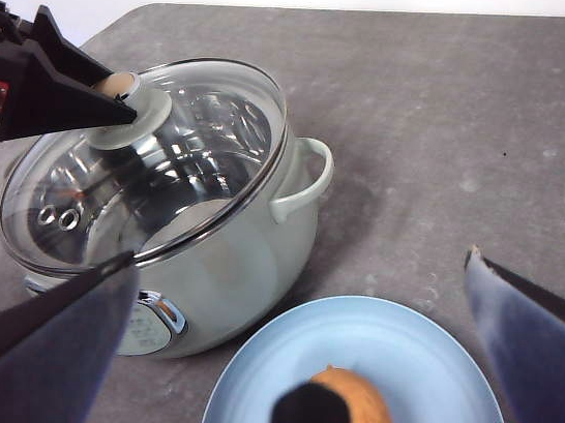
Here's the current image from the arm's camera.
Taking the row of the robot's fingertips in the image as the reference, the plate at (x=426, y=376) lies below it.
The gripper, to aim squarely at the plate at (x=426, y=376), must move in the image down.
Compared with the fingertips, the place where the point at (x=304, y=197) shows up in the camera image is higher.
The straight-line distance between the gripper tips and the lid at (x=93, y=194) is 14.3 in.
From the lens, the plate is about 13.2 in away.
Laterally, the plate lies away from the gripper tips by 3.5 in right.
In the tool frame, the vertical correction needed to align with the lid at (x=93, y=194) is 4.1 in down.
